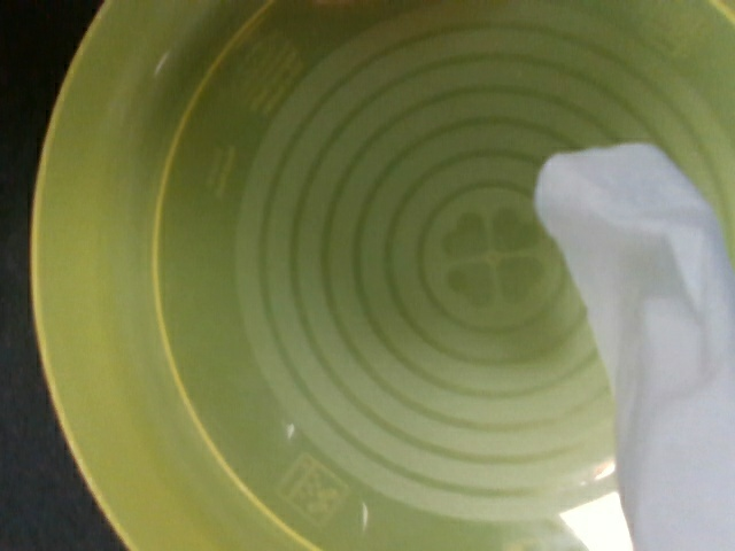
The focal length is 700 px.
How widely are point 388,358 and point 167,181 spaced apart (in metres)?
0.06

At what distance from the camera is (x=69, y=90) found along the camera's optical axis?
0.14 meters

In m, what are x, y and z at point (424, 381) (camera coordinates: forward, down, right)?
(0.152, 0.023, 0.012)

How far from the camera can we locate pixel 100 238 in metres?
0.15

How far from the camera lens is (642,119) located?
15.2cm

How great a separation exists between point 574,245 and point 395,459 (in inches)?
2.39

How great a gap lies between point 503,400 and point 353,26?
88mm

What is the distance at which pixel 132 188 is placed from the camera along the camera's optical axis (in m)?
0.15

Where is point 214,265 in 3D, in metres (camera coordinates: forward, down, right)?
(0.155, -0.002, -0.034)

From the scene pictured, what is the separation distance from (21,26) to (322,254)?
85mm

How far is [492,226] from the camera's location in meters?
0.15

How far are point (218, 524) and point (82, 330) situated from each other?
50mm

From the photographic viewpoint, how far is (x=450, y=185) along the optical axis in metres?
0.15

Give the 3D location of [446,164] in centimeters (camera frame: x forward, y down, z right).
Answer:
(15.3, -2.5, 1.7)

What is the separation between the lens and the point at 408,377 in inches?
6.01

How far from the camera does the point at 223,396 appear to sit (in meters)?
0.15

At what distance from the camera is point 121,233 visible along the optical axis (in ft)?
0.50
